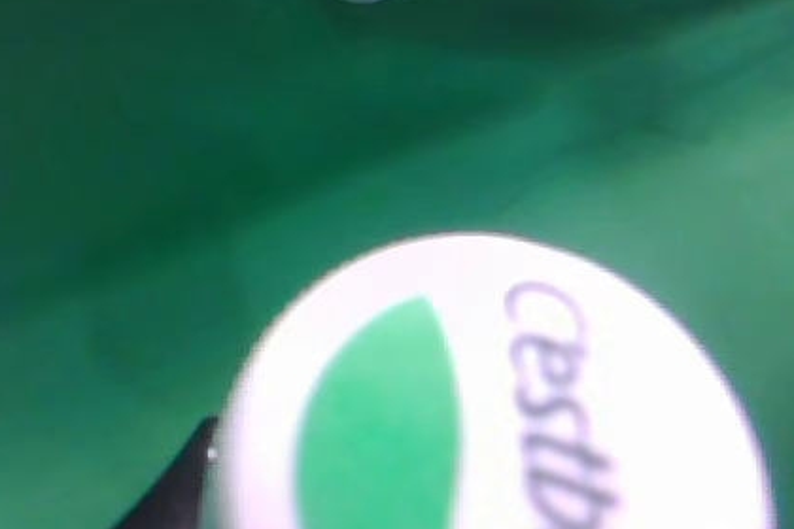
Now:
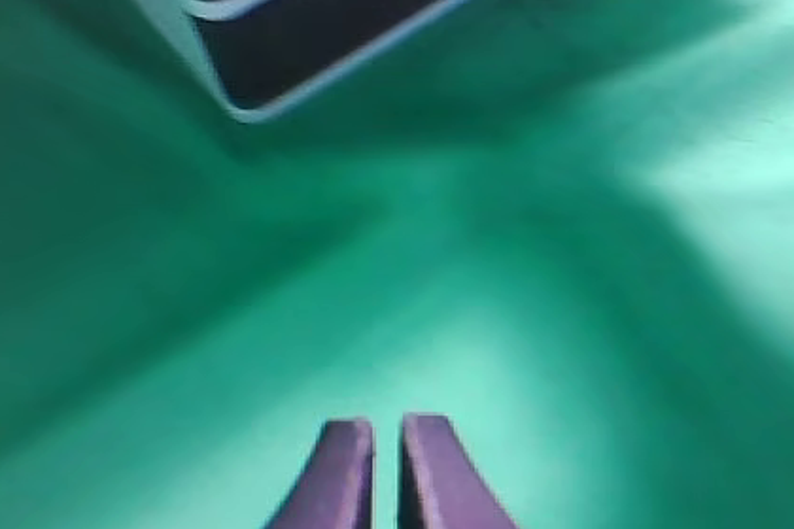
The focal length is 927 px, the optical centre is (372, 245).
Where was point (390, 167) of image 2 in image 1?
[501, 62]
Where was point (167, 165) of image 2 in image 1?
[256, 32]
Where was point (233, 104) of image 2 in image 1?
out of view
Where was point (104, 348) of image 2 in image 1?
[168, 210]
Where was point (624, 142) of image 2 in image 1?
[765, 67]
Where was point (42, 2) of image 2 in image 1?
out of view
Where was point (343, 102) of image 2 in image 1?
out of view
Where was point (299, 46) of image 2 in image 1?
out of view
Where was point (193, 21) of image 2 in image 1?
out of view
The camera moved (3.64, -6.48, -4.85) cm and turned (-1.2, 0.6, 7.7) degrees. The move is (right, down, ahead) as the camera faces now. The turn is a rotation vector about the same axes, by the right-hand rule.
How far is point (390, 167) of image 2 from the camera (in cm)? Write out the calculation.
Same point in image 1: (501, 62)
Lens distortion: small
Without the rotation = (501, 62) rotated by (1.2, -0.6, -7.7) degrees = (465, 27)
Shift in y = 27 − 167 = -140 px
Pixels from centre = 27 − 245 = -218 px
Depth = (focal length × move down − pixels from centre × move ahead) ÷ shift = (927 × (-6.48) − (-218) × (-4.85)) ÷ (-140) = (-6006.96 − 1057.3) ÷ (-140) = -7064.26 ÷ (-140) = 50.5 cm
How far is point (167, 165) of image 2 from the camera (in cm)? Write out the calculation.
Same point in image 1: (256, 32)
Lens distortion: small
Without the rotation = (256, 32) rotated by (1.2, -0.6, -7.7) degrees = (217, 29)
Shift in y = 29 − 165 = -136 px
Pixels from centre = 29 − 245 = -216 px
Depth = (focal length × move down − pixels from centre × move ahead) ÷ shift = (927 × (-6.48) − (-216) × (-4.85)) ÷ (-136) = (-6006.96 − 1047.6) ÷ (-136) = -7054.56 ÷ (-136) = 51.9 cm
